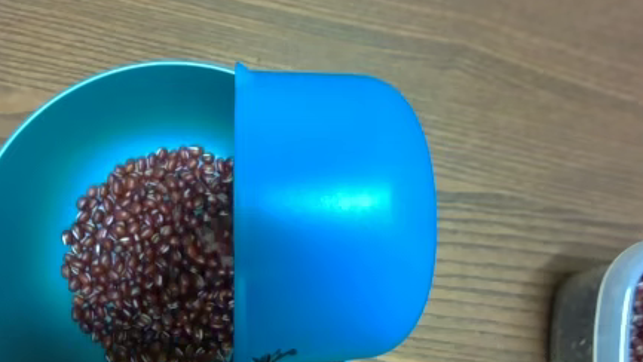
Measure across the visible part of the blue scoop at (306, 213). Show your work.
Real size ≈ 4.2 cm
Edges: (235, 213), (435, 213)
Size in pixels = 435 − 235 = 200 px
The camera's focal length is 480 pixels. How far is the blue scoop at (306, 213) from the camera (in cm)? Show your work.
Distance from the camera = focal length × real size / size in pixels = 480 × 4.2 / 200 = 10.1 cm
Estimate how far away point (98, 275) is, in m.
0.240
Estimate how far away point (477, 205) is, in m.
0.322
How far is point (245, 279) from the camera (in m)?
0.093
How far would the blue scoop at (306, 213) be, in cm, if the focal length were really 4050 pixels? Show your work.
Distance from the camera = focal length × real size / size in pixels = 4050 × 4.2 / 200 = 85.0 cm
